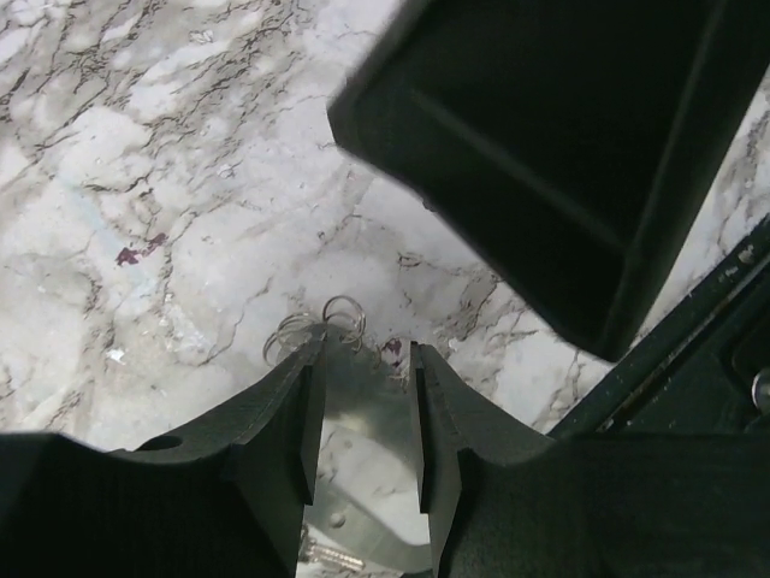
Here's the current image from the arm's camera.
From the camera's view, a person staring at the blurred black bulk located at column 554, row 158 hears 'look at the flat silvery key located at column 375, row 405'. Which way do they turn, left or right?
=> left
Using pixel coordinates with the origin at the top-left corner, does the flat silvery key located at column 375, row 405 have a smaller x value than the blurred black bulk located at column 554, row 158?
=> yes
